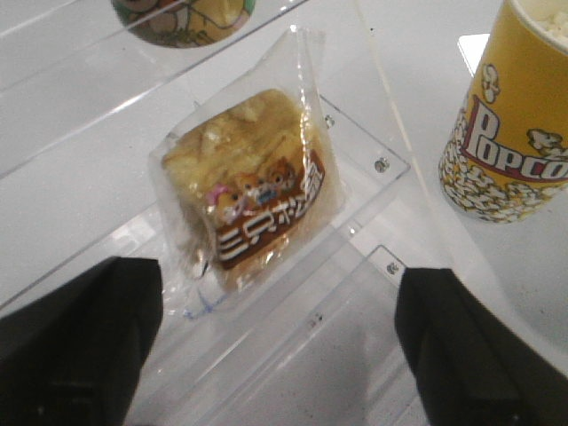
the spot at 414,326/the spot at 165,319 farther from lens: The spot at 165,319
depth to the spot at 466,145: 32 centimetres
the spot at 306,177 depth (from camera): 18 centimetres
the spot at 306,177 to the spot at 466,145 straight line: 19 centimetres
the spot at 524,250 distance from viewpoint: 35 centimetres
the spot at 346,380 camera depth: 30 centimetres
